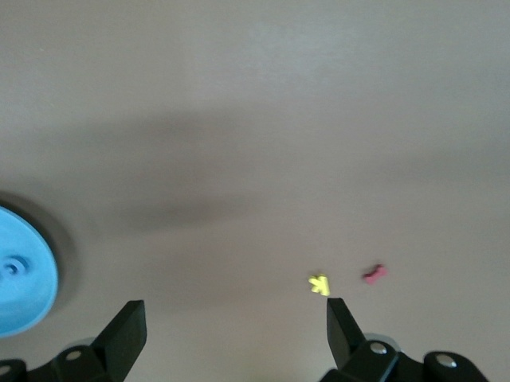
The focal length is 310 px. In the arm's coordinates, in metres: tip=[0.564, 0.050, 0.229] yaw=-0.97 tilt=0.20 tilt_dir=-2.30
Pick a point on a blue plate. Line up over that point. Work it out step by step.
Blue plate: at (25, 274)
Spot straight below the gripper: (236, 181)
Gap right in the image: about -0.282 m
Gap up in the image: about -0.116 m
Image right, in the arm's axes = (cos(yaw), sin(yaw)) = (cos(-0.97), sin(-0.97)) = (0.565, -0.825)
Image up, in the arm's axes = (-sin(yaw), cos(yaw)) = (0.825, 0.565)
Move = gap right * image right + gap up * image up = -0.282 * (0.565, -0.825) + (-0.116) * (0.825, 0.565) = (-0.255, 0.167) m
Goal = tip + move = (0.564, 0.050) + (-0.255, 0.167) = (0.309, 0.217) m
Length of the move = sqrt((-0.255)^2 + 0.167^2) = 0.305 m
Lined up before the move (within 0.02 m)? 0.305 >= 0.02, so no
